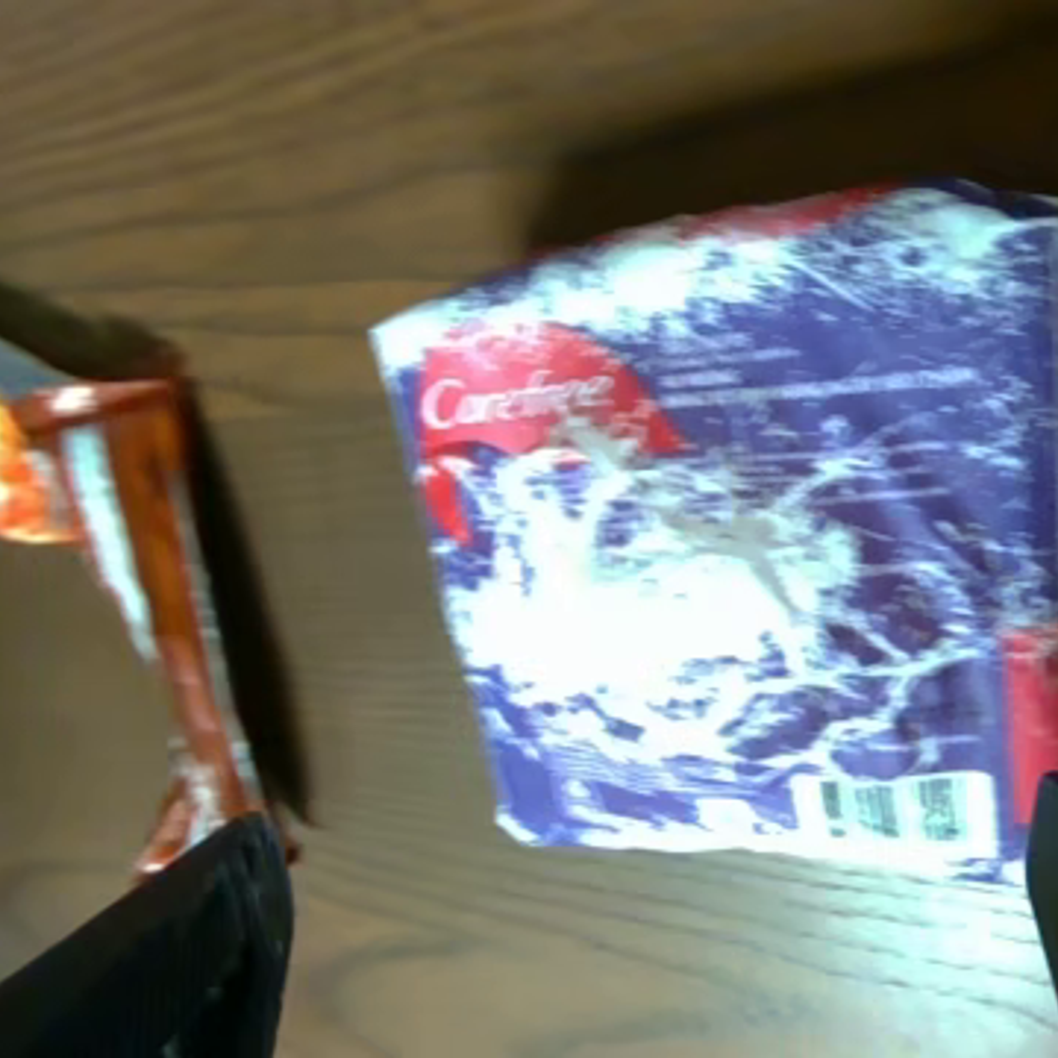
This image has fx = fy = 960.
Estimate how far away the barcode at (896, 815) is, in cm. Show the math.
Physical size ~ 3.3 cm
Endpoints: (797, 815), (994, 815)
Size in the image = 994 - 797 = 197 px
Distance = focal length * physical size / size in the image = 960 * 3.3 / 197 = 16.1 cm
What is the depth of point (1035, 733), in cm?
14.8
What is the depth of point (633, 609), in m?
0.17
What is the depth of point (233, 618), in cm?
31.2
